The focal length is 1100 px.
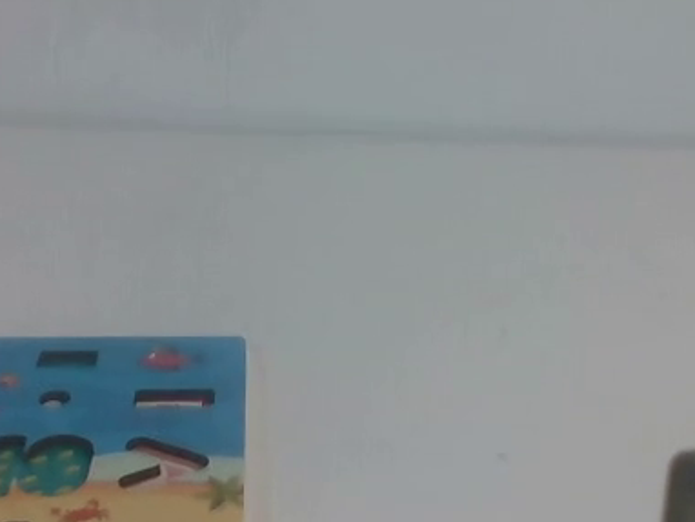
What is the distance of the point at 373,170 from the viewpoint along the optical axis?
27.36 inches

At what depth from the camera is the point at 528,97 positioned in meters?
0.720

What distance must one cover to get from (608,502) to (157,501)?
0.165 metres

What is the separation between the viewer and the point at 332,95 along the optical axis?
0.714 metres

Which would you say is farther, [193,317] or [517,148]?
[517,148]

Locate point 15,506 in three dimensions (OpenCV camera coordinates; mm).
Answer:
(-119, 89, 390)

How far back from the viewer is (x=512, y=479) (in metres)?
0.416

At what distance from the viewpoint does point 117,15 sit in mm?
684

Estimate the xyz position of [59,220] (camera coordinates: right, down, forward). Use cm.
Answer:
(-16.2, -2.2, 61.6)

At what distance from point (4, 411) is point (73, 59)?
0.318 metres

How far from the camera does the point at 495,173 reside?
2.273 ft

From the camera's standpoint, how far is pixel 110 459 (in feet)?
1.365

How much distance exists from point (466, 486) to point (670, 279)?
8.36 inches

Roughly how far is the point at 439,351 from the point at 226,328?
100 millimetres

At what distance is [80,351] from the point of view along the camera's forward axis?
48.8 centimetres

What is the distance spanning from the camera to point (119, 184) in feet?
2.179

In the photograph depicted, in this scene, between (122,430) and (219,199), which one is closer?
(122,430)

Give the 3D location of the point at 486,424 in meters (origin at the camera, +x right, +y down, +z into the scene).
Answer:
(0.057, 0.067, 0.448)

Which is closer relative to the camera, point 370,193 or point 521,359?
point 521,359

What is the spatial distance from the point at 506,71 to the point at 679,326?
0.810 feet

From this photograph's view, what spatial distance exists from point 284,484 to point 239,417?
0.146ft
